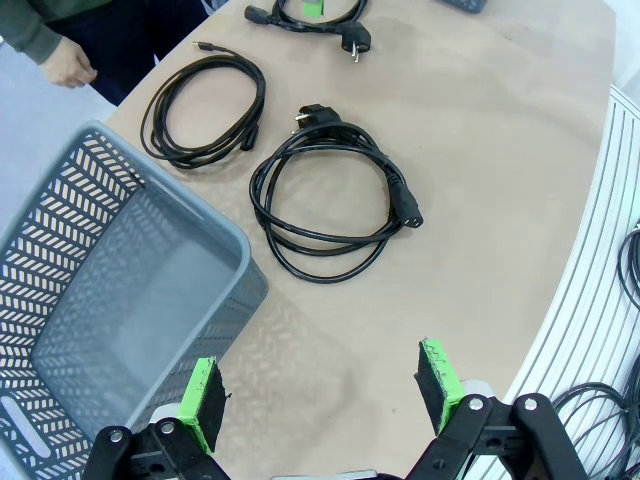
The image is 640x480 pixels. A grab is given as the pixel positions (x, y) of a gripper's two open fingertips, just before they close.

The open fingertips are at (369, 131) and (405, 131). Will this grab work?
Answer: No

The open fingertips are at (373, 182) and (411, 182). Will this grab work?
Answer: Yes

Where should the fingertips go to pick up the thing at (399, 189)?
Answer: [[322, 170], [369, 125]]

